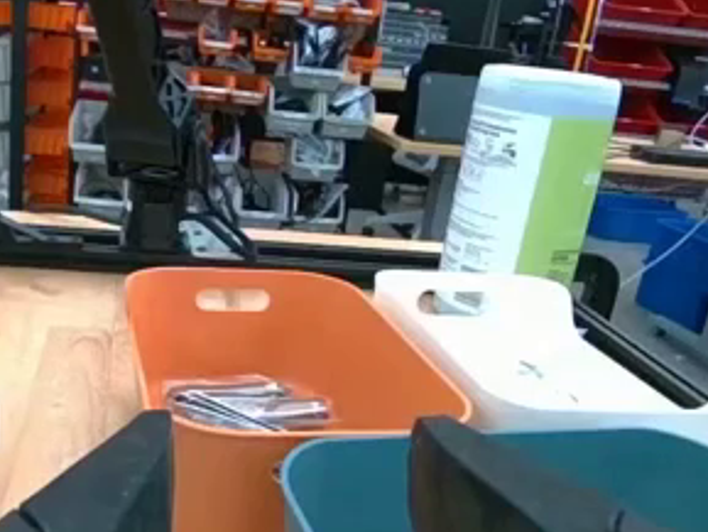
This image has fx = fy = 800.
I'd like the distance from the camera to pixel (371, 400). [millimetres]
484 mm

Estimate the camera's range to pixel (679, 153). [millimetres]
2775 mm

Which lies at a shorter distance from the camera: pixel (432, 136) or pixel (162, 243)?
pixel (162, 243)

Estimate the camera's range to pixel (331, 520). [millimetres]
350 mm

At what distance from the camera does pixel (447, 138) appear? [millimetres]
2300 mm

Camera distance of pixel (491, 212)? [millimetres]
672 mm

